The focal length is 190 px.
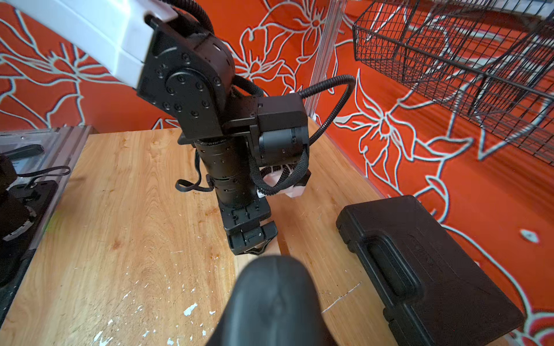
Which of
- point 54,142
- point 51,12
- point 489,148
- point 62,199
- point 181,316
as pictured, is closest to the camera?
point 51,12

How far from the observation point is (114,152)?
1.650ft

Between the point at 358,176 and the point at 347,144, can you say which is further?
the point at 347,144

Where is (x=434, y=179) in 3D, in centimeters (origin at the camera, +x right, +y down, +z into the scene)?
(36.1, 2.2, 42.7)

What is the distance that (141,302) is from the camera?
0.965 feet

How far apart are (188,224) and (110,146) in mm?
334

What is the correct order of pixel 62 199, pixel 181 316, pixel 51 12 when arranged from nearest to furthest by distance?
pixel 51 12
pixel 181 316
pixel 62 199

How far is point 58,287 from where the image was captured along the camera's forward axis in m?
0.293

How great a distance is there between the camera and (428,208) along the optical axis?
1.466 feet

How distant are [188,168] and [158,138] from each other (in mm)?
154

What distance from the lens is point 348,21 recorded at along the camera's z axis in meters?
0.586

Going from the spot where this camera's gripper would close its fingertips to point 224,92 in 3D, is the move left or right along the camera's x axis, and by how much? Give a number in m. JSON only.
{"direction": "left", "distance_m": 0.039}

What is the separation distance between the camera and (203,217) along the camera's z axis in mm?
409

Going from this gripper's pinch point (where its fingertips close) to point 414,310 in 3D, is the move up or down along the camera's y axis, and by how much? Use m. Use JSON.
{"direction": "down", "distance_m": 0.137}

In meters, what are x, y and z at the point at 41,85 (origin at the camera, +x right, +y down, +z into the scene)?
(-0.564, -0.192, 0.476)

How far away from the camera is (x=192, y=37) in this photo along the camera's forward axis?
16.0 centimetres

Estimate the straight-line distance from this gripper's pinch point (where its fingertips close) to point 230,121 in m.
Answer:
0.132

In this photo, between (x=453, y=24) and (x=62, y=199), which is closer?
(x=453, y=24)

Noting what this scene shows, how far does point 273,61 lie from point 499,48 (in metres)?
0.518

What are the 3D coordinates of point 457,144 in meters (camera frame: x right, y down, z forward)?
(0.369, -0.045, 0.382)

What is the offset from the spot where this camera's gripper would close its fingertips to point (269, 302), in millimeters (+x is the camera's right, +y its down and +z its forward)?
(-1, -5, -24)

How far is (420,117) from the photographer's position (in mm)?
438

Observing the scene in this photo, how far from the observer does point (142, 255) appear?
1.115 ft

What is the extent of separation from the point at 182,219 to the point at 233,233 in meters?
0.194

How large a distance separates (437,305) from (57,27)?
0.508 m

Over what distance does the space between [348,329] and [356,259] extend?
0.116 meters

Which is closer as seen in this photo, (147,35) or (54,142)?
(147,35)
